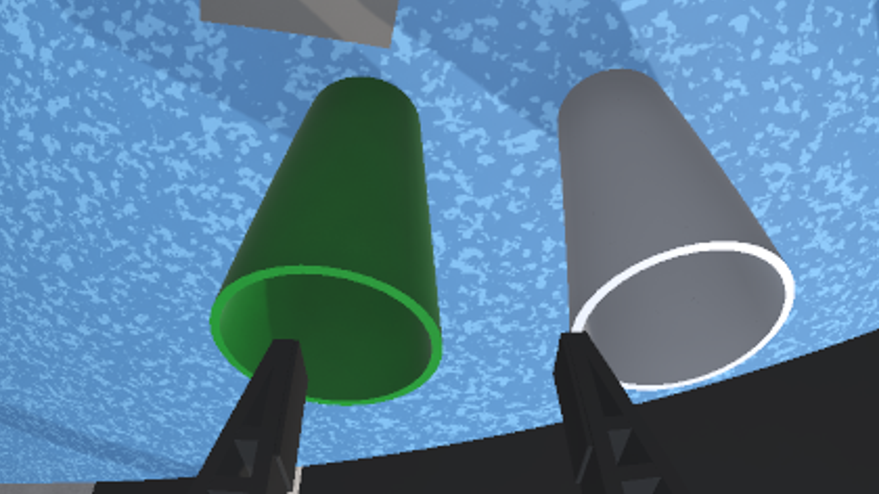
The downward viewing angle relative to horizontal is 45°.
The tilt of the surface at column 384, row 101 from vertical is 5°.
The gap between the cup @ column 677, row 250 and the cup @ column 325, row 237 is 3.6 cm.
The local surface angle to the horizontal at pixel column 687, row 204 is 85°.
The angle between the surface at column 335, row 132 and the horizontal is 85°.
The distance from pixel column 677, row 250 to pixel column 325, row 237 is 8.9 cm.
